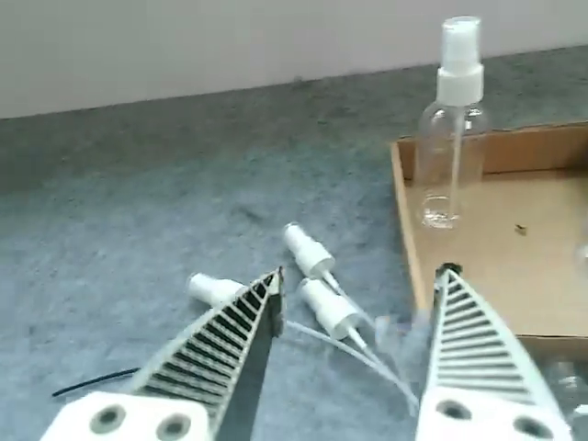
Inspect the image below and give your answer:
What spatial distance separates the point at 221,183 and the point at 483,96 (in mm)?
258

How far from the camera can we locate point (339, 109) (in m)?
0.41

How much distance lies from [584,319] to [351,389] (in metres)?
0.14

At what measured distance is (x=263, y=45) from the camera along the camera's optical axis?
16.86 inches

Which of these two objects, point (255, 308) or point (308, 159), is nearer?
point (255, 308)

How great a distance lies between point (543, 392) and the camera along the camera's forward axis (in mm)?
79

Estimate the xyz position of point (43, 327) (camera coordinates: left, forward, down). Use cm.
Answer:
(17.8, 29.6, 7.6)

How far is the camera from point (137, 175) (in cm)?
39.0

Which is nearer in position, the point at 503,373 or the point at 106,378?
the point at 503,373

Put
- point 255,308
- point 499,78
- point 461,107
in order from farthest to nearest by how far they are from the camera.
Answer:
point 499,78, point 461,107, point 255,308

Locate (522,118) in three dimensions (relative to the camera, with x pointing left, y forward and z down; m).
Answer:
(-0.201, 0.365, -0.090)

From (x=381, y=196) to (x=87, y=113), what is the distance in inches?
13.88

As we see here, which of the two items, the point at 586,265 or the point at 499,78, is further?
the point at 499,78

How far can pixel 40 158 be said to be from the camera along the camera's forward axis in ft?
1.41

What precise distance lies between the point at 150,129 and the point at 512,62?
1.240 feet

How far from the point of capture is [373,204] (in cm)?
32.4

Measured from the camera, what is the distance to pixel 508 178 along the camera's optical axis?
1.052 feet

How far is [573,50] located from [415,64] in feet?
0.51

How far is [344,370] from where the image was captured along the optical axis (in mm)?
245

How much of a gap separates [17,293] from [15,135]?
0.23 m

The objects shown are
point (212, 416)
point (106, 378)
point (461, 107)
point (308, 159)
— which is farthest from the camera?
point (308, 159)

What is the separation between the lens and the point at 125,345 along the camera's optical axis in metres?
0.28

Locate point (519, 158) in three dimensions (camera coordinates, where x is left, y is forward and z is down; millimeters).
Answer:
(-170, 313, -47)
